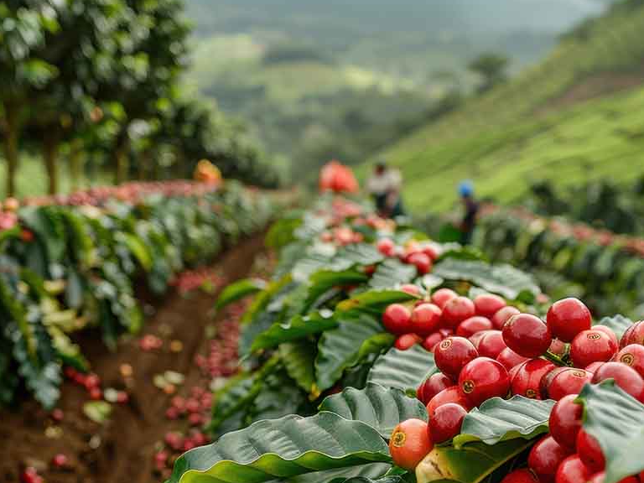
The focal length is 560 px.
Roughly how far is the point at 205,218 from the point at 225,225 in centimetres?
129

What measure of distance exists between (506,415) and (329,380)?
72 cm

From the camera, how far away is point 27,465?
3.19 meters

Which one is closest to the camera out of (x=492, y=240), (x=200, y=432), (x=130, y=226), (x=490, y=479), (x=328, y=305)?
(x=490, y=479)

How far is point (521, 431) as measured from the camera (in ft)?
2.35

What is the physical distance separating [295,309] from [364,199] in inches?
463

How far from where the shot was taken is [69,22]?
27.0ft

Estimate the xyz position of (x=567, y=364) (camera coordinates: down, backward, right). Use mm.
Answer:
(231, -1023, 461)

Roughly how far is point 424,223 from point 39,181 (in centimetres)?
2055

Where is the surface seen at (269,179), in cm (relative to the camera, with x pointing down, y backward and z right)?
(-562, -5069, -471)

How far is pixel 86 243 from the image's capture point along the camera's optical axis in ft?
13.1

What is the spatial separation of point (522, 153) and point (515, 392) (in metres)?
50.2

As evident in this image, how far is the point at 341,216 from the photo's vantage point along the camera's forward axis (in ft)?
15.6

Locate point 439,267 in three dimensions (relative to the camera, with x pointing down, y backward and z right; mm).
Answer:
(99, -2126, 455)

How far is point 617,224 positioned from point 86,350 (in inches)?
430

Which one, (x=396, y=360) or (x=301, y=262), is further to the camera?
(x=301, y=262)

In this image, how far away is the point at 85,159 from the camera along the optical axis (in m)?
30.7

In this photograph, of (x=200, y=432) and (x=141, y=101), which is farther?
(x=141, y=101)

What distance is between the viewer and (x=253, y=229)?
15.7 metres

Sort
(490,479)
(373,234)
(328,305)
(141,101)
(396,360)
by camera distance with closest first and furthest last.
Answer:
1. (490,479)
2. (396,360)
3. (328,305)
4. (373,234)
5. (141,101)

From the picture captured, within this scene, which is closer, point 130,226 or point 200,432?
point 200,432

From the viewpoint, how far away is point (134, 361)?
505cm

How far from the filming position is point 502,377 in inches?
36.4
